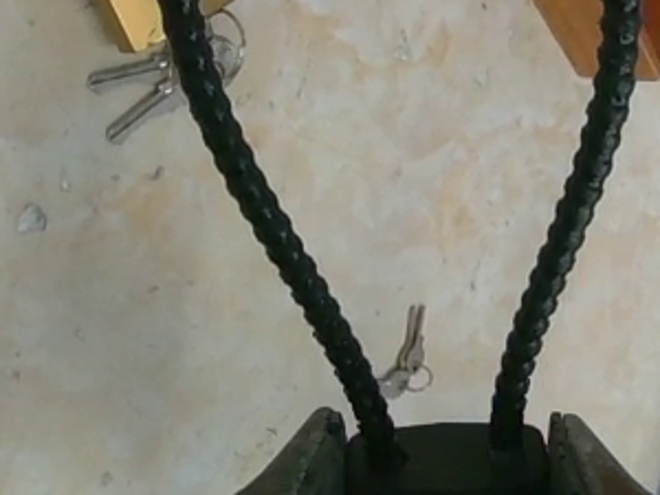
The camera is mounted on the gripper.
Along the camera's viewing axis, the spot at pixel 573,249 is 117 millimeters out.
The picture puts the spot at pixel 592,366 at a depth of 551 millimeters.
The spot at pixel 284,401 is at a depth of 346 millimeters.
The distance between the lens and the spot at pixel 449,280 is 415 millimeters.
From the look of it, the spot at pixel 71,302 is 272 millimeters from the camera.
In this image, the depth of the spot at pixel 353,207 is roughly 356 millimeters.
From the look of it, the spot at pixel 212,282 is 310 millimeters from the camera.
